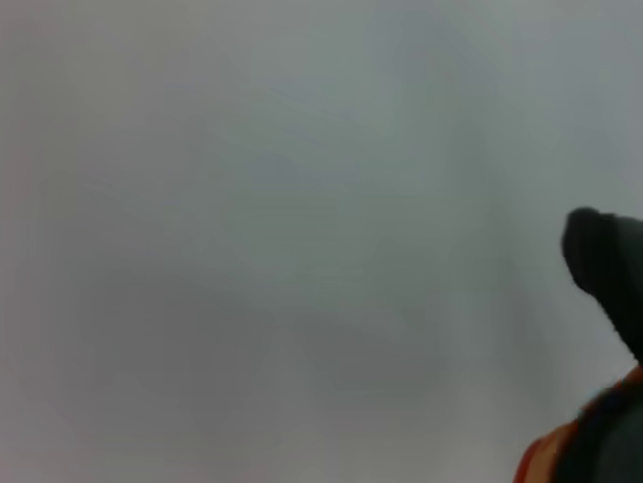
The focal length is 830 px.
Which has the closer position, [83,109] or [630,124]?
[83,109]

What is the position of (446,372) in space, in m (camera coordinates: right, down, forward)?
(0.048, 0.051, 0.321)

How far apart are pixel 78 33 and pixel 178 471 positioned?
160mm

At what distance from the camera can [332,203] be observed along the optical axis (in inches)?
12.47

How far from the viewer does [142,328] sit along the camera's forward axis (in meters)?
0.299

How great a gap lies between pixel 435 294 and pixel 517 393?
0.051m

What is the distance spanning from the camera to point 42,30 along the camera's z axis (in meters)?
0.299

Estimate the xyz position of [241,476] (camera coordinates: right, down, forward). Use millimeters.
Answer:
(-29, 85, 302)

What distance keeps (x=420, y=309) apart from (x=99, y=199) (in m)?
0.126

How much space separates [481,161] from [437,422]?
0.104 meters

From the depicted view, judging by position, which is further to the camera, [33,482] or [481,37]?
[481,37]

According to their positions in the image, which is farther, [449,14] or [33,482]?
[449,14]

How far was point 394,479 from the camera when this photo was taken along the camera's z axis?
31.4 cm

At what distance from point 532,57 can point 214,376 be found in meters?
0.179

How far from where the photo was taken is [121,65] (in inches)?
11.97

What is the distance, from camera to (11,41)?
0.973 ft

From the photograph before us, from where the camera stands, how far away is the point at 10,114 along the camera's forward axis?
295 millimetres

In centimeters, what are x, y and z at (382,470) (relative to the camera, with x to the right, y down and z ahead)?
(2.3, 8.6, 31.3)

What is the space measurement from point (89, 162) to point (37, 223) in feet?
0.091

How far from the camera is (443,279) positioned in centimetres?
32.4

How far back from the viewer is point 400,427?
0.316 meters
